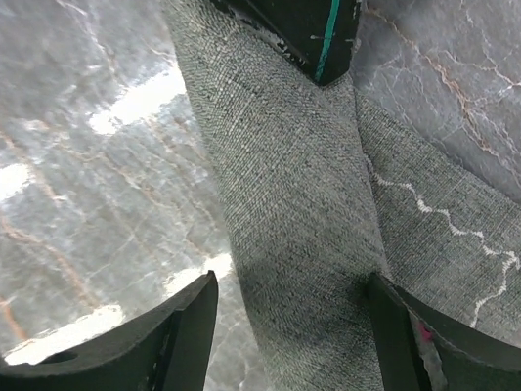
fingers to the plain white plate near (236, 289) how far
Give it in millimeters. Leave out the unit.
not in frame
Locate a dark grey napkin and estimate the distance from the camera (millimeters).
(288, 210), 142 millimeters
